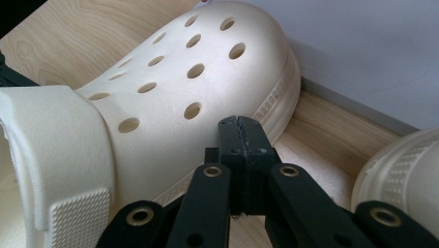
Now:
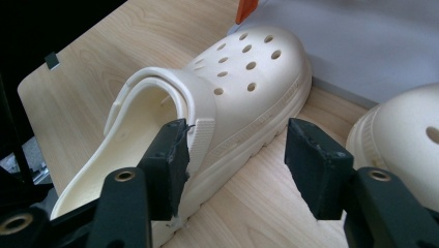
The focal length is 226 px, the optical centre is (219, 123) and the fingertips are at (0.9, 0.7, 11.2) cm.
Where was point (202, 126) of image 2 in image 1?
[71, 213]
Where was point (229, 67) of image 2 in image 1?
[161, 74]
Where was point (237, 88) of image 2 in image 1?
[166, 114]
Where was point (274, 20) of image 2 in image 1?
out of view
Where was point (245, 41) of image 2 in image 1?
[193, 29]
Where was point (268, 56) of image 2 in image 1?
[225, 53]
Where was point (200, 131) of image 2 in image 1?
[67, 223]
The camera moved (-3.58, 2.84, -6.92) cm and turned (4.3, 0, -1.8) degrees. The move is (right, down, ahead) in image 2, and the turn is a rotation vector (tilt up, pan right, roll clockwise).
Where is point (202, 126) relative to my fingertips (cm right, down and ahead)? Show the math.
In image 1: (71, 213)
Lens distortion: small
With the camera's turn undone = (71, 213) rotated by (-4.3, 0, 1.8) degrees = (63, 228)
Parallax in x = 63 - 202 = -139 px
Pixels from centre = 63 - 219 = -156 px
Depth = (focal length * move right - pixels from centre * move ahead) / parallax = (226 * (-3.58) - (-156) * (-6.92)) / (-139) = (-809.08 - 1079.52) / (-139) = -1888.6 / (-139) = 13.6 cm
Right of the camera = (x - centre x) * depth / focal length = (202 - 219) * 13.6 / 226 = -1.0 cm
Down from the camera = (y - centre y) * depth / focal length = (126 - 123) * 13.6 / 226 = 0.2 cm
From the fingertips = (right, down, depth) - fingertips = (-1.0, 0.2, 13.6) - (0.9, 0.7, 11.2) = (-1.9, -0.5, 2.4) cm
If I closed now, would that point be between the fingertips? no
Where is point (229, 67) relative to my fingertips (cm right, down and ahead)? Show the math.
In image 1: (161, 74)
Lens distortion: small
With the camera's turn undone = (161, 74) rotated by (-4.3, 0, 1.8) degrees = (163, 90)
Parallax in x = 163 - 229 = -66 px
Pixels from centre = 163 - 219 = -56 px
Depth = (focal length * move right - pixels from centre * move ahead) / parallax = (226 * (-3.58) - (-56) * (-6.92)) / (-66) = (-809.08 - 387.52) / (-66) = -1196.6 / (-66) = 18.1 cm
Right of the camera = (x - centre x) * depth / focal length = (229 - 219) * 18.1 / 226 = 0.8 cm
Down from the camera = (y - centre y) * depth / focal length = (67 - 123) * 18.1 / 226 = -4.5 cm
From the fingertips = (right, down, depth) - fingertips = (0.8, -4.5, 18.1) - (0.9, 0.7, 11.2) = (-0.1, -5.2, 6.9) cm
If I closed now, would that point be between the fingertips? no
